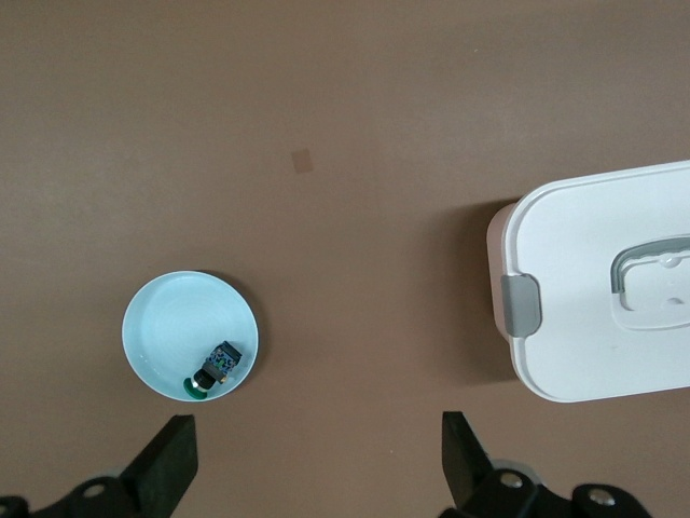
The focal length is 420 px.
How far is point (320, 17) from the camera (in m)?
0.528
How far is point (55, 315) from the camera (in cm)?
57.8
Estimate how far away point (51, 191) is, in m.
0.555
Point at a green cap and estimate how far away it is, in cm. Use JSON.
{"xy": [214, 368], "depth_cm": 55.9}
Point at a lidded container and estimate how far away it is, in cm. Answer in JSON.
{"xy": [604, 283], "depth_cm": 42.7}
